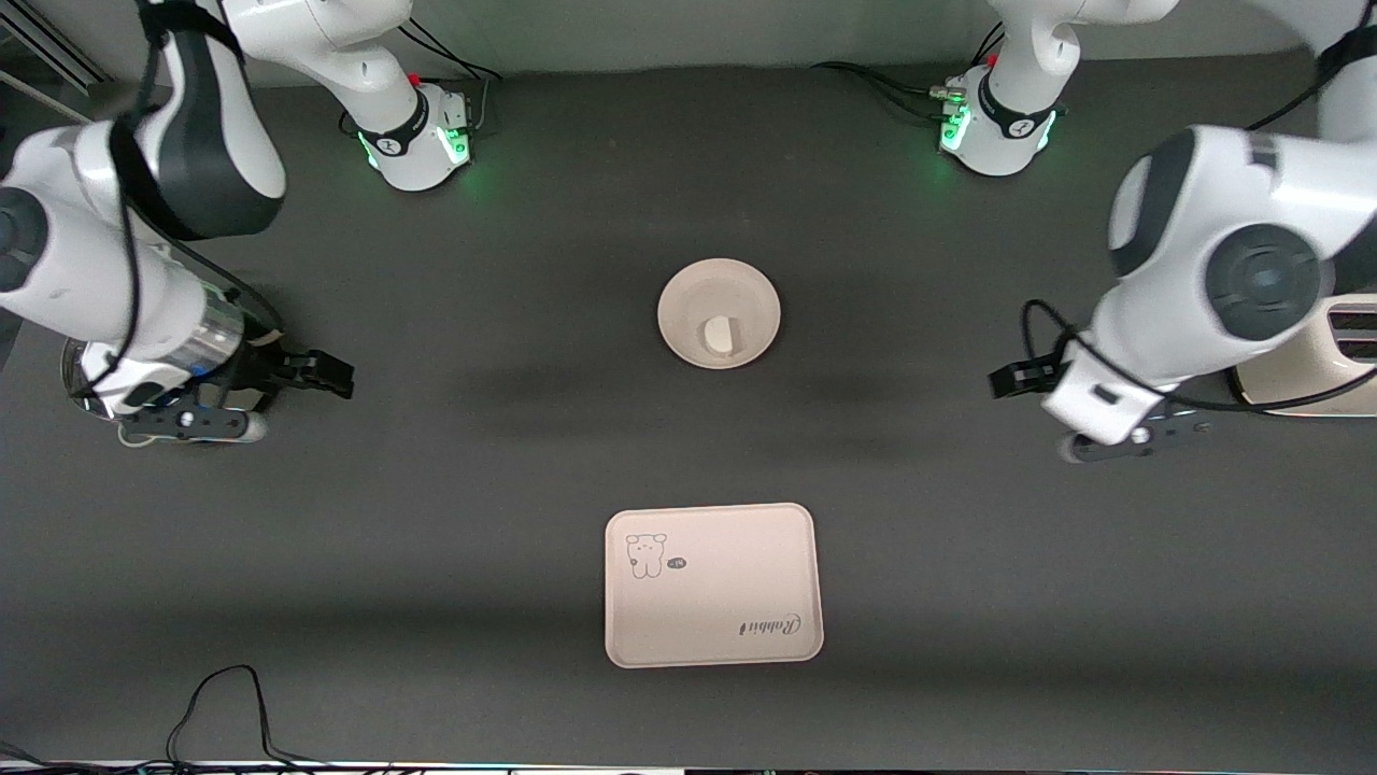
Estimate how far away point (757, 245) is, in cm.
119.7
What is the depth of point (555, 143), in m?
1.291
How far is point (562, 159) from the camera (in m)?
1.280
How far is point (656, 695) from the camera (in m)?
0.959
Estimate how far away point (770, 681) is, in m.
0.960
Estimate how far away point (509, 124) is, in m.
1.314
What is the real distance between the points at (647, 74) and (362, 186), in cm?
56.6
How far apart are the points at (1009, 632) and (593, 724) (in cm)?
58.5
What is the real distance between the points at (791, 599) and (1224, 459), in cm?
67.4
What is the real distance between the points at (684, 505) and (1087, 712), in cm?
60.3
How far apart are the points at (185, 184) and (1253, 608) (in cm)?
130.6
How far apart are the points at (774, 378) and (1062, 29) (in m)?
0.647
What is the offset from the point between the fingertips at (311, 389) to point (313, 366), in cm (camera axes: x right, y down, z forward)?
5.8, -2.2, -10.4
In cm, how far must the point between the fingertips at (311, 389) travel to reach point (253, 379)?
13.1
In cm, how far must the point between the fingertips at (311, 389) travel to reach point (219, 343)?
19.8
